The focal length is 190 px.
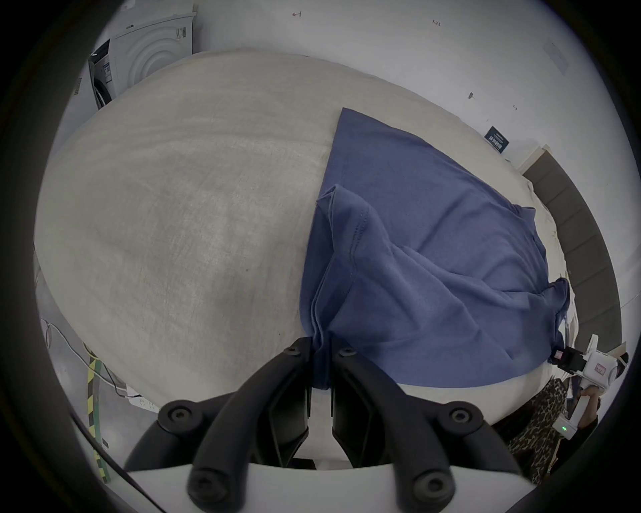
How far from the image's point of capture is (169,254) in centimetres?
10.6

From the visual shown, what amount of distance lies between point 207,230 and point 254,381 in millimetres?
105

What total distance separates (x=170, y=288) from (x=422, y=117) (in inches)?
22.54

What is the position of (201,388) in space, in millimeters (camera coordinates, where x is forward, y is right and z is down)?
(79, -71, 78)

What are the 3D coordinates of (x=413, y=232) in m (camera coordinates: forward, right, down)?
(0.161, 0.085, -0.022)

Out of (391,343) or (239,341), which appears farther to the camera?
(391,343)

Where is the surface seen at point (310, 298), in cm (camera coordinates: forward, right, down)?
(11.8, -0.7, 2.6)

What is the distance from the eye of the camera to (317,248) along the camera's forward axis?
0.434 ft

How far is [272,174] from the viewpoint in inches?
5.97

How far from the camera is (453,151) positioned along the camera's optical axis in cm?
29.2

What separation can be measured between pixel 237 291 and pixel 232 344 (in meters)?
0.033

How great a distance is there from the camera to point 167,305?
3.67 inches

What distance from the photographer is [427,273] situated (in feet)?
0.460

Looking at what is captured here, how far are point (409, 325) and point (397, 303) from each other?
0.021 meters

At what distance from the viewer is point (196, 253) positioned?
0.111 metres

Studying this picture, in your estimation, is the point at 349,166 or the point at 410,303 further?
the point at 349,166

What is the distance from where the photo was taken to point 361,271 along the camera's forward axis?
13.1cm

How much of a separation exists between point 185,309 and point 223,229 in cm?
6.1

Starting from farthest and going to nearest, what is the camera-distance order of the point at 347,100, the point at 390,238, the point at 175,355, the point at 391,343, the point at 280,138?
the point at 347,100 → the point at 280,138 → the point at 390,238 → the point at 391,343 → the point at 175,355

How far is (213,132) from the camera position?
0.163m

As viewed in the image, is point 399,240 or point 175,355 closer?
point 175,355

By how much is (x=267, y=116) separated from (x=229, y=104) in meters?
0.078

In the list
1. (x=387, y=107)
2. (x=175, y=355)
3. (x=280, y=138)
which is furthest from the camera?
(x=387, y=107)
